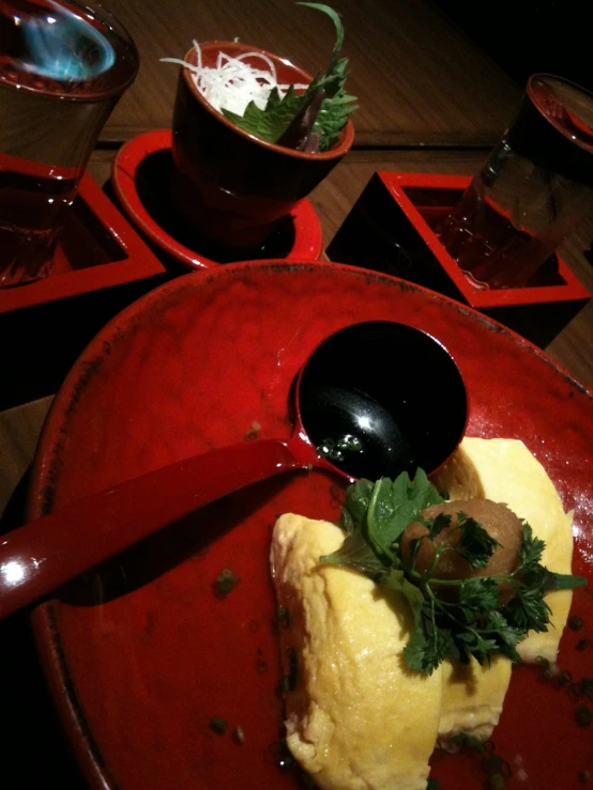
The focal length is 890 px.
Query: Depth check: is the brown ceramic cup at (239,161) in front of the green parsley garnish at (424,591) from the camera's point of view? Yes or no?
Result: No.
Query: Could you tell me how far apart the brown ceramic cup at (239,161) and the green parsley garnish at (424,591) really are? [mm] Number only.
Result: 153
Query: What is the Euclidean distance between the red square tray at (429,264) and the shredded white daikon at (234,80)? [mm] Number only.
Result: 103
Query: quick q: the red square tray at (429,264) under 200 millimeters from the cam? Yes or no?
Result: No.
